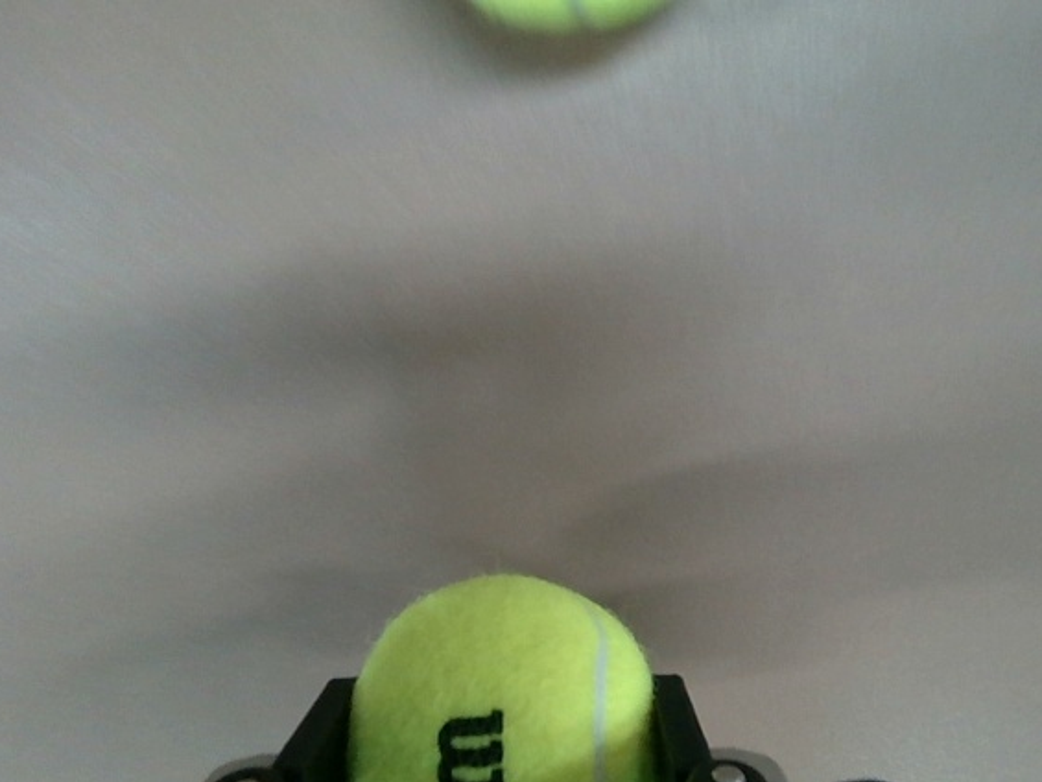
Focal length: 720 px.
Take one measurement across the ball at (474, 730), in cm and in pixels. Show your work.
Physical span ~ 5.6 cm
Edges: (351, 730), (650, 730)
Span in pixels = 650 - 351 = 299 px
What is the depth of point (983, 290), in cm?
16.9
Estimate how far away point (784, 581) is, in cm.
20.1
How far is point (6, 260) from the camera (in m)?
0.174
